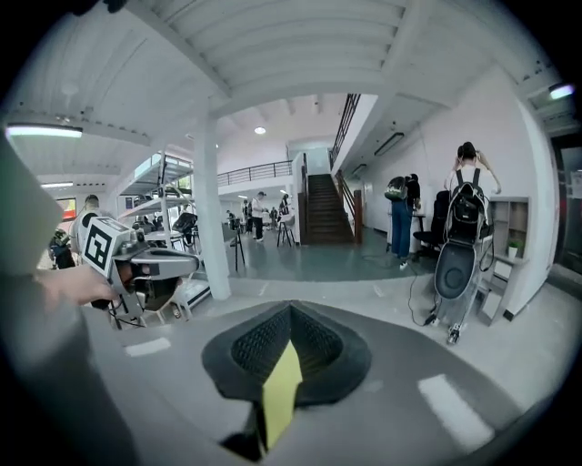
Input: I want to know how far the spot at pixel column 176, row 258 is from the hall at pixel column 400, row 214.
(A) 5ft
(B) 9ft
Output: B
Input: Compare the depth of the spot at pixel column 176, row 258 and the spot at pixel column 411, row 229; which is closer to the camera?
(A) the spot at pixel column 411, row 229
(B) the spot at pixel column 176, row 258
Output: B
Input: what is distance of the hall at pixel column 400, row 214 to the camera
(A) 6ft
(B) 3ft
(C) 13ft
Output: A
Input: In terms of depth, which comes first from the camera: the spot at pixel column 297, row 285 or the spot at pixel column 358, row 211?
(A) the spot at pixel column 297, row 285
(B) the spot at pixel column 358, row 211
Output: A
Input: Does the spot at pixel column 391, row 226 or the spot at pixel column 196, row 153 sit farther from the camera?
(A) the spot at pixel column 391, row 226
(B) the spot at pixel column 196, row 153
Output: A
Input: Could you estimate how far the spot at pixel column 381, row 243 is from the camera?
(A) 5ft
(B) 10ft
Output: B
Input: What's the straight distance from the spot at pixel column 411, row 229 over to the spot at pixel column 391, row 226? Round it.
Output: 2ft
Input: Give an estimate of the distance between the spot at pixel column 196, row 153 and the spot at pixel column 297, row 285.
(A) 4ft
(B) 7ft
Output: B
